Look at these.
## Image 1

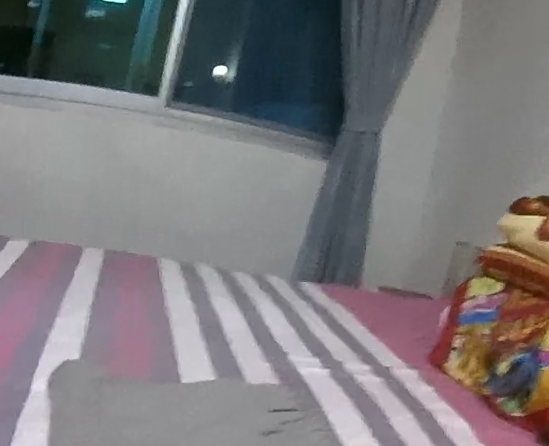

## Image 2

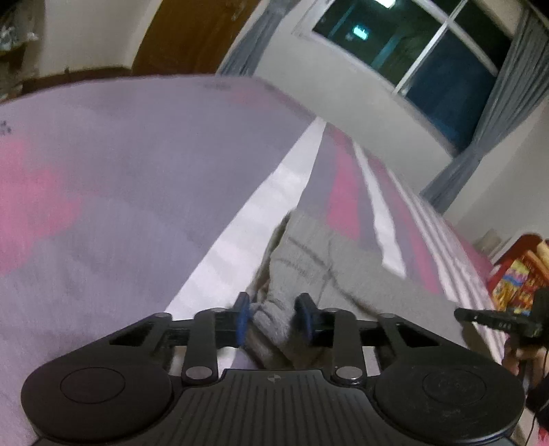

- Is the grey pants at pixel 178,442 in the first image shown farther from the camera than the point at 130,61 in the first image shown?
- No.
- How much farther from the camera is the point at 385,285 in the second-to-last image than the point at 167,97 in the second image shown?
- 2.26 meters.
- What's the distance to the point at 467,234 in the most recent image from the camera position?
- About 1.88 meters.
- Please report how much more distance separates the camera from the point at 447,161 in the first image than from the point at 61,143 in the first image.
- About 0.32 meters.
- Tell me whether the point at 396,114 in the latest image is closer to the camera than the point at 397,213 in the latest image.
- No.
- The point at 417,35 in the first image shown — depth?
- About 2.45 meters.
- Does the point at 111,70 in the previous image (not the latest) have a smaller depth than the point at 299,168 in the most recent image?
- No.
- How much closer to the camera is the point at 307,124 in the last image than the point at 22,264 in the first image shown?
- 0.38 meters.
